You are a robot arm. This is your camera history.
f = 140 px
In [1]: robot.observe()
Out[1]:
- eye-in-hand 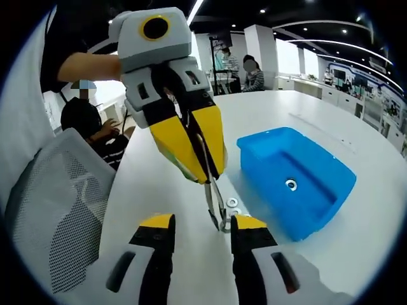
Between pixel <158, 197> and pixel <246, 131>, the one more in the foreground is pixel <158, 197>.
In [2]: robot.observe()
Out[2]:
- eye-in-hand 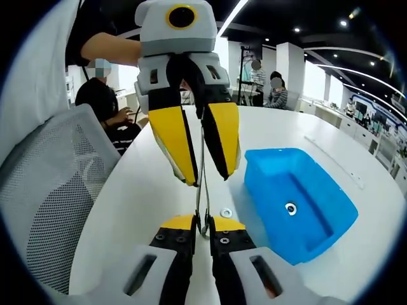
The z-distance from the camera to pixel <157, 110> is 0.07 metres.
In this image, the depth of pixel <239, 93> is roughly 1.78 metres.
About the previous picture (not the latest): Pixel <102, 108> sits 2.90 metres from the camera.
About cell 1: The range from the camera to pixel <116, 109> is 3.22 metres.
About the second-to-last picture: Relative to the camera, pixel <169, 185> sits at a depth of 0.21 metres.
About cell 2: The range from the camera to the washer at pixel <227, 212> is 0.16 metres.
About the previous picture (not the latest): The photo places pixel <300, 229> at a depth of 0.09 metres.
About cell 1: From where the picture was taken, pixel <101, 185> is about 0.22 metres away.
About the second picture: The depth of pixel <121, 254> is 0.10 metres.
